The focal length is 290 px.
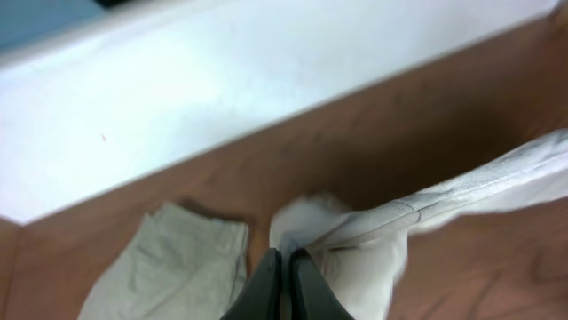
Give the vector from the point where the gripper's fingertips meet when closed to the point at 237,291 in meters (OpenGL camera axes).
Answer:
(-0.085, -0.197, -0.411)

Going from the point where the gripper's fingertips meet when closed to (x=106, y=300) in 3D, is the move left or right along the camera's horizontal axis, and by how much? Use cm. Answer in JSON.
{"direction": "left", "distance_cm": 30.9}

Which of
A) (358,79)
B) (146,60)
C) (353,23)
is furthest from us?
(358,79)

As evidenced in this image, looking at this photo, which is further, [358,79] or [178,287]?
[358,79]

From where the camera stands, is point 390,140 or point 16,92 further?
point 390,140

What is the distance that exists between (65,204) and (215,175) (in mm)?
416

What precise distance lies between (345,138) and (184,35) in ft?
1.414

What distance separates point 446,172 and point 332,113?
0.312 metres

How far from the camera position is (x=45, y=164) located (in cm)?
64.7

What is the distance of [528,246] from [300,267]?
2.121 ft

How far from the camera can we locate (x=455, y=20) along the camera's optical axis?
0.736 meters

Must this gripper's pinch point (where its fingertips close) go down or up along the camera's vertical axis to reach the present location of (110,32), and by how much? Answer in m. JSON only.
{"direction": "up", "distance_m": 0.254}

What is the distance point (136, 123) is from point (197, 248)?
322 mm

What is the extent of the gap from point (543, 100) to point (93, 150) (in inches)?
42.01

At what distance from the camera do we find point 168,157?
30.03 inches

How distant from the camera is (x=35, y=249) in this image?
714mm

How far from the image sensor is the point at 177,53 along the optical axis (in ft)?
1.832

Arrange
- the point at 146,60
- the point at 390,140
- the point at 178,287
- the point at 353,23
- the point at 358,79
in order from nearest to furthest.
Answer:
the point at 178,287, the point at 146,60, the point at 353,23, the point at 390,140, the point at 358,79

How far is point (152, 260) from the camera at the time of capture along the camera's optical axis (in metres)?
0.521

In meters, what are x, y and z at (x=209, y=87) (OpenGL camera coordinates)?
(-0.171, 0.161, -0.640)

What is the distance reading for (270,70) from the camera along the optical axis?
66.3 centimetres

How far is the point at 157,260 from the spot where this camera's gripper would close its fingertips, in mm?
508

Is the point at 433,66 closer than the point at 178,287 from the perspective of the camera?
No

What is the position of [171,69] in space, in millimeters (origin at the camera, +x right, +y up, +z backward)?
(-230, 182, -578)

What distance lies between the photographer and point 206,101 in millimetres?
668

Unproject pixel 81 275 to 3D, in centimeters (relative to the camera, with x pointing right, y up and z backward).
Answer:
(-47.0, -26.3, -65.4)

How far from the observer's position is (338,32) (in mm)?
646
